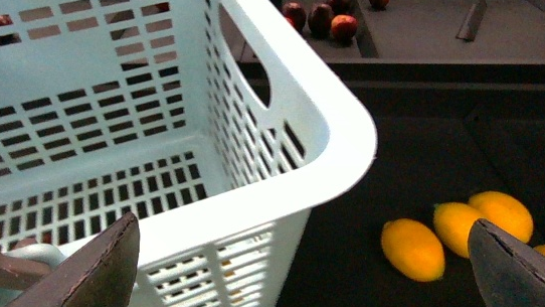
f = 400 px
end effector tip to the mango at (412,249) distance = 41.4 centimetres.
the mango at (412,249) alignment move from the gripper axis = 15.8 centimetres to the right, then 27.5 centimetres down.
